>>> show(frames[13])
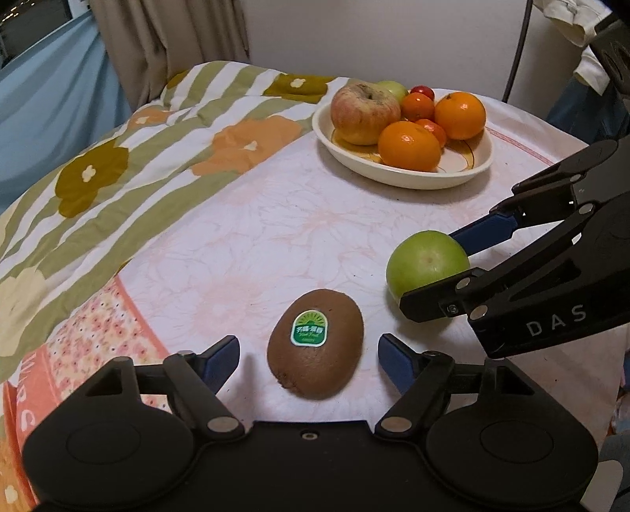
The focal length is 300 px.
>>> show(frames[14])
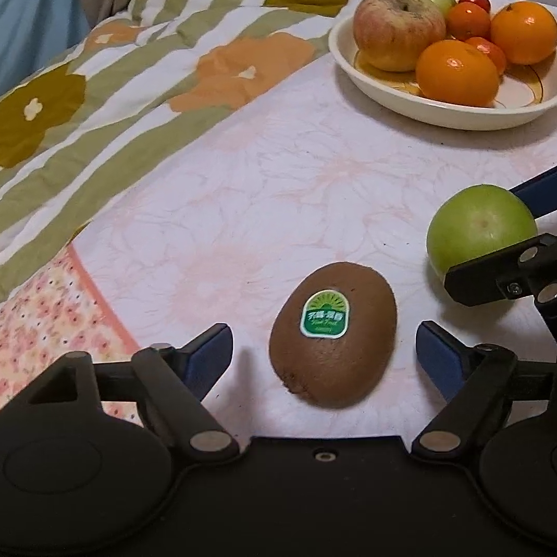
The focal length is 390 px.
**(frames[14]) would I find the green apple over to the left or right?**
right

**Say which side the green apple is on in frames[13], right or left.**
right

